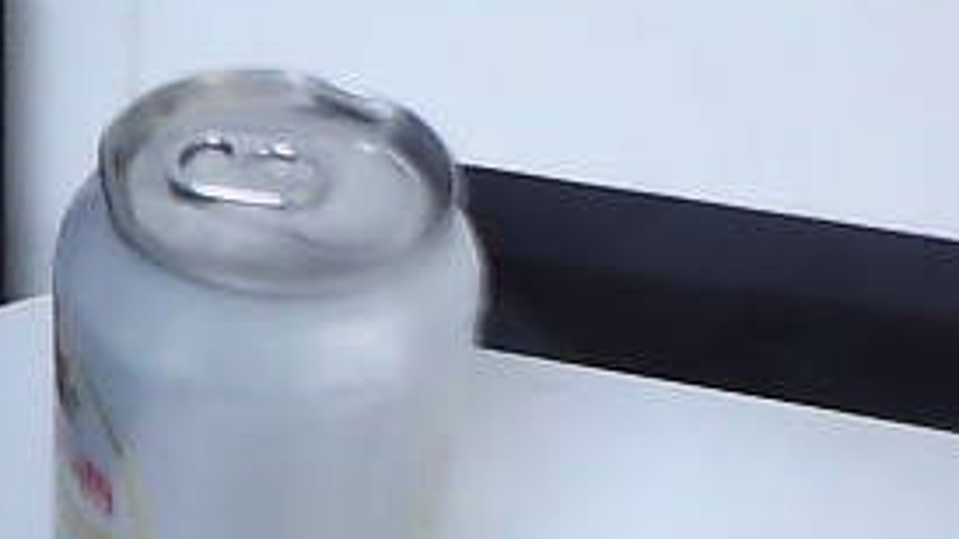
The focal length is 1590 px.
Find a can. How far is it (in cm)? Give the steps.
Location: (264, 278)
Opposite edges: (57, 432), (446, 432)
Span in pixels = 446 - 57 = 389 px
Actual span ≈ 5.7 cm
Distance from the camera = focal length * actual span / span in pixels = 1590 * 5.7 / 389 = 23.3 cm
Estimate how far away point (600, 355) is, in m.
0.394
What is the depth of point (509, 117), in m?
0.357
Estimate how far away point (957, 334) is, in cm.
38.0
